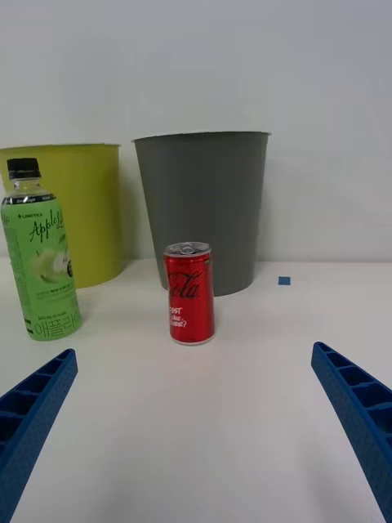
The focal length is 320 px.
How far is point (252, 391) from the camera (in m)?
0.28
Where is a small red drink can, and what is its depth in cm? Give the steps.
Pixel: (189, 294)
Endpoints: (186, 242), (193, 343)
Span in the image = √((193 − 186)² + (343 − 242)²) = 101 px
True span ≈ 11.2 cm
Distance from the camera = focal length × true span ÷ span in the image = 320 × 11.2 ÷ 101 = 35.5 cm
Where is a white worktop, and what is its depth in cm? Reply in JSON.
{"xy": [244, 424], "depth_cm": 24.7}
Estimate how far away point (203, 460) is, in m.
0.22
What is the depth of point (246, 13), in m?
0.51
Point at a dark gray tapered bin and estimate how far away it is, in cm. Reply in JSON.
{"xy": [205, 205], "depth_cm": 42.9}
